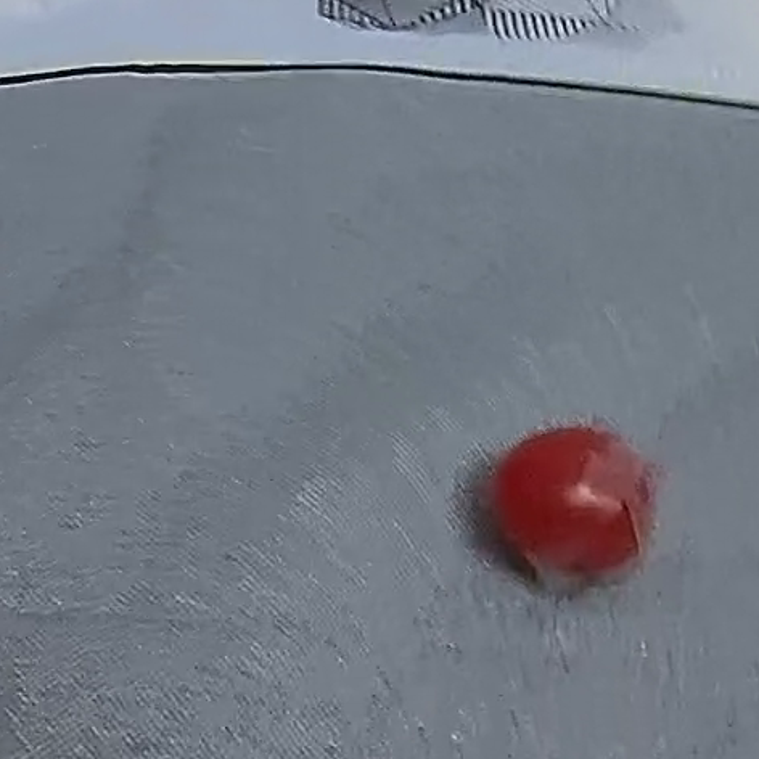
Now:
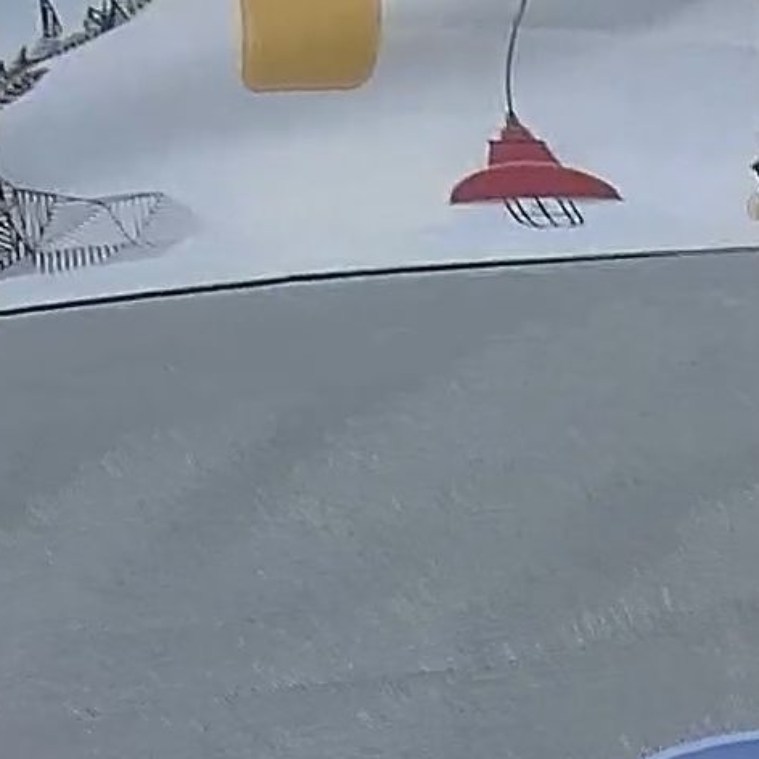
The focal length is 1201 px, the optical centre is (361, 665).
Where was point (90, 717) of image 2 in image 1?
[593, 663]
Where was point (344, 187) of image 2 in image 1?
out of view
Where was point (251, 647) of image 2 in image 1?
out of view
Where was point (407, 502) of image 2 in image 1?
out of view
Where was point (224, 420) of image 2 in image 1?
[738, 278]
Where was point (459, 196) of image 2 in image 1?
out of view
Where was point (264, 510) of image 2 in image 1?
out of view
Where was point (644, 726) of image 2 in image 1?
out of view
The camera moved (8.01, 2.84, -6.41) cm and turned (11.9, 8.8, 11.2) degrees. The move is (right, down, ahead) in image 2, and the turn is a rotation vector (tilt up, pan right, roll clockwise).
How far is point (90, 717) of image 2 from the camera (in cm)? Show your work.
Same point in image 1: (593, 663)
Lens distortion: small
Corrected for the turn = (593, 663) rotated by (-11.9, -8.8, -11.2) degrees = (428, 885)
Parallax in x = 428 - 90 = 338 px
Pixels from centre = 428 - 361 = 67 px
Depth = (focal length * move right - pixels from centre * move ahead) / parallax = (1201 * 8.01 - 67 * (-6.41)) / 338 = (9620.01 - (-429.47)) / 338 = 10049.48 / 338 = 29.7 cm
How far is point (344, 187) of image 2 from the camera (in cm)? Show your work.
Same point in image 1: out of view, so can't triangulate
Depth: about 49.2 cm
